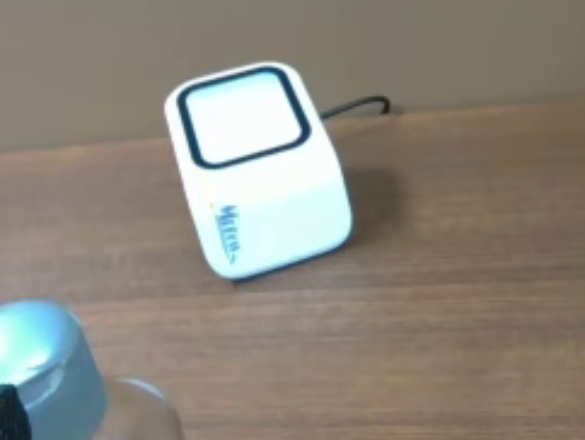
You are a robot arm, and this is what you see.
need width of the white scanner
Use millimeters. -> 88
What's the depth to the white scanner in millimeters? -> 451
